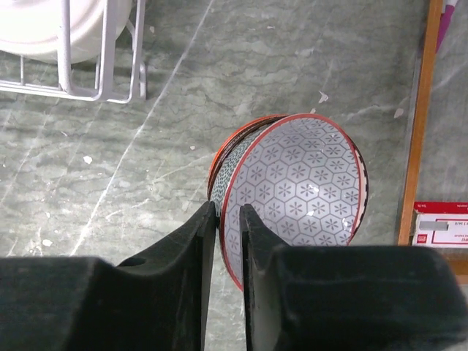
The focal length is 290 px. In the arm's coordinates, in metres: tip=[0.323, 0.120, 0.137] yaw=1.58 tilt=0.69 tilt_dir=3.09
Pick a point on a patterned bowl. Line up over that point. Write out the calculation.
Patterned bowl: at (297, 168)
Spot straight below the gripper: (232, 198)
Error right in the picture ≈ 0.047 m
Error up in the picture ≈ 0.009 m
Picture right, in the arm's axes = (cos(yaw), sin(yaw)) = (cos(1.58), sin(1.58)) = (-0.009, 1.000)
Picture up, in the arm's axes = (-sin(yaw), cos(yaw)) = (-1.000, -0.009)
Move = error right × picture right + error up × picture up = 0.047 × (-0.009, 1.000) + 0.009 × (-1.000, -0.009) = (-0.009, 0.047) m
New position = tip + move = (0.323, 0.120) + (-0.009, 0.047) = (0.314, 0.167) m
Distance to move = √((-0.009)² + 0.047²) = 0.048 m
Lined up before moving (within 0.02 m)? 0.048 ≥ 0.02, so no
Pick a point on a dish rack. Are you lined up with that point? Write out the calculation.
Dish rack: at (67, 89)
Spot straight below the gripper: (232, 198)
Error right in the picture ≈ -0.074 m
Error up in the picture ≈ 0.057 m
Picture right, in the arm's axes = (cos(yaw), sin(yaw)) = (cos(1.58), sin(1.58)) = (-0.009, 1.000)
Picture up, in the arm's axes = (-sin(yaw), cos(yaw)) = (-1.000, -0.009)
Move = error right × picture right + error up × picture up = -0.074 × (-0.009, 1.000) + 0.057 × (-1.000, -0.009) = (-0.056, -0.075) m
New position = tip + move = (0.323, 0.120) + (-0.056, -0.075) = (0.267, 0.045) m
Distance to move = √((-0.056)² + (-0.075)²) = 0.094 m
Lined up (within 0.02 m)? 0.094 ≥ 0.02, so no
